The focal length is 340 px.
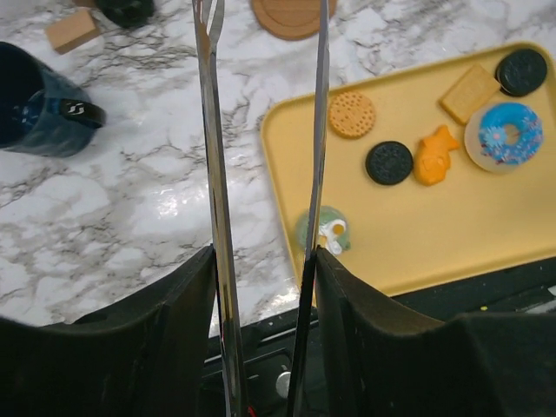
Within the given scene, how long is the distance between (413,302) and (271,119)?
24.5 cm

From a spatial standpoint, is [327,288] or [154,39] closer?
[327,288]

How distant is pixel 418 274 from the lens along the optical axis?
35.7 centimetres

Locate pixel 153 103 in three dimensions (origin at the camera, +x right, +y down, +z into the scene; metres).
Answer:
(-0.137, -0.117, 0.364)

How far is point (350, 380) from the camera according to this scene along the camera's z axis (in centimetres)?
7.2

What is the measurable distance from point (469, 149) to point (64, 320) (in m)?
0.465

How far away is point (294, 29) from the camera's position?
1.158 ft

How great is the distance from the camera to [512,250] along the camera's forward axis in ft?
1.161

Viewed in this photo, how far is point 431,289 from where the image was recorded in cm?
35.9

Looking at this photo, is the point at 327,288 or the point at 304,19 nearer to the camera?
the point at 327,288

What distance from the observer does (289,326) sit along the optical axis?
1.198ft

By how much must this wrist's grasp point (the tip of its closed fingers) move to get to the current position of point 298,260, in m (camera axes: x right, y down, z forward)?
(0.025, 0.031, 0.210)

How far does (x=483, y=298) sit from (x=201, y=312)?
348mm

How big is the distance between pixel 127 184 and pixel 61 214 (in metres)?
0.081

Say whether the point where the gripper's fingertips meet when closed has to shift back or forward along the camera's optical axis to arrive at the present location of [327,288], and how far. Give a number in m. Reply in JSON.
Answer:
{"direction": "back", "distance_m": 0.046}

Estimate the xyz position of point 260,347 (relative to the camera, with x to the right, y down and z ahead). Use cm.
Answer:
(-2.2, 14.5, 36.5)

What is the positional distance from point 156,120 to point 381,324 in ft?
1.166

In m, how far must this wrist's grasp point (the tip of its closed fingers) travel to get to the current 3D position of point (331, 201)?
0.219

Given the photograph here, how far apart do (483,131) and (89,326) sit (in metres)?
0.361

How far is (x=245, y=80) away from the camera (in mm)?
361

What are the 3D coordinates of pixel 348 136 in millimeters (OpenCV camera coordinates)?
(70, -78, 350)

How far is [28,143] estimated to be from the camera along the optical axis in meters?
0.293

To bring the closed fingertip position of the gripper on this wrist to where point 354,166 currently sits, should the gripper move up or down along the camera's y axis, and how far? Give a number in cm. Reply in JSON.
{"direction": "up", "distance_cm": 6.7}

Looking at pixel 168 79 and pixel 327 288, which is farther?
pixel 168 79

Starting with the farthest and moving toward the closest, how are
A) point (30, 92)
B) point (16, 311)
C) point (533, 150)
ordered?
point (16, 311)
point (30, 92)
point (533, 150)

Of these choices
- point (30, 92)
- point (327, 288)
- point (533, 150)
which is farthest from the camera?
point (30, 92)

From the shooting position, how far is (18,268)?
14.56 inches
